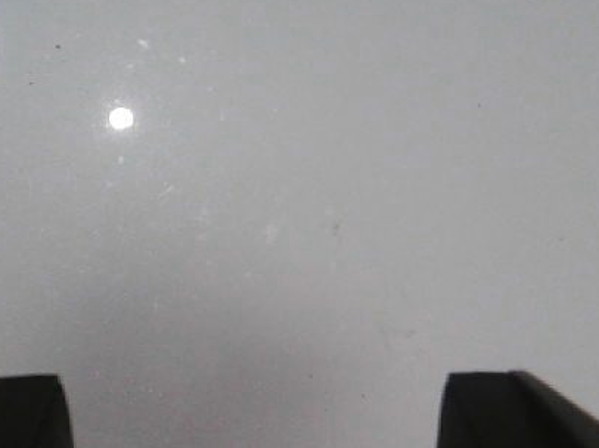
<question>I want to know how far the spot at pixel [543, 295] is from the camera. Measure in cm.</question>
<answer>Approximately 35.3 cm.</answer>
<question>Determine whether the spot at pixel [434, 376] is positioned farther from the camera than the spot at pixel [487, 100].</question>
<answer>No.</answer>
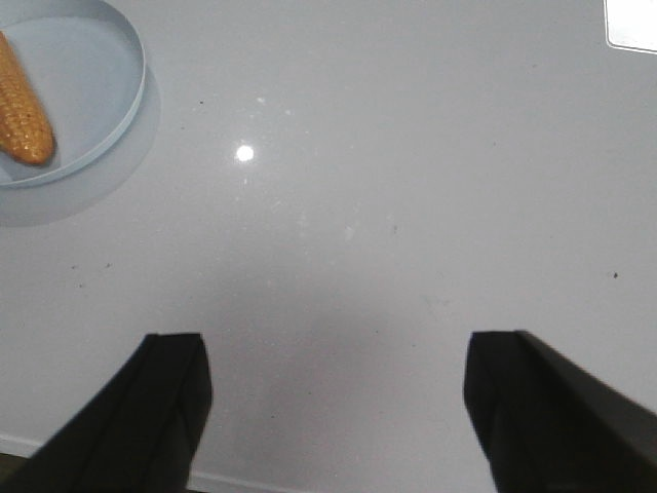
<question>I want to know how far the spot at pixel [168, 16] is from the camera. Measure in cm.</question>
<answer>Approximately 43.6 cm.</answer>
<question>Determine whether the spot at pixel [571, 82] is positioned farther from the camera than the spot at pixel [324, 476].</question>
<answer>Yes.</answer>
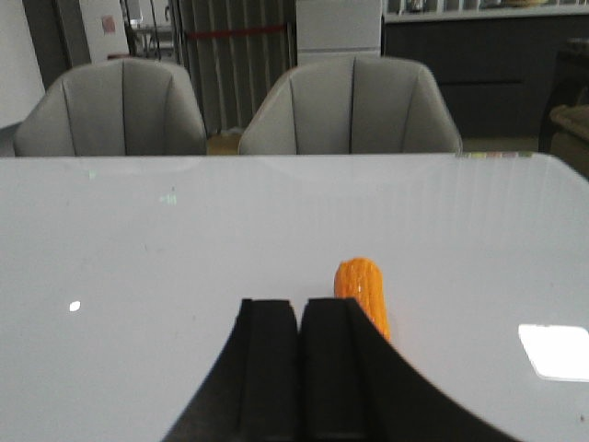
<question>I want to know how far the spot at pixel [300, 227] is from the camera. Measure in cm.</question>
<answer>Approximately 61.4 cm.</answer>
<question>Determine whether the spot at pixel [452, 146] is positioned farther from the camera than the spot at pixel [322, 284].</question>
<answer>Yes.</answer>
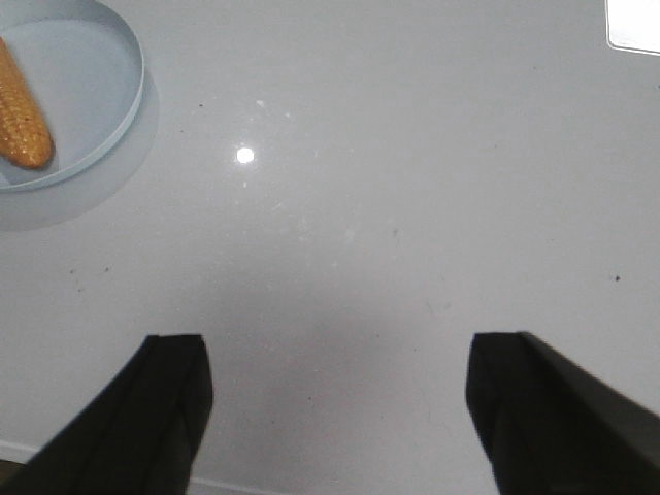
<question>I want to know how far the spot at pixel [43, 462] is from the camera. Measure in cm.</question>
<answer>Approximately 7.3 cm.</answer>
<question>Determine whether the spot at pixel [154, 198] is positioned farther from the camera than the spot at pixel [309, 466].</question>
<answer>Yes.</answer>
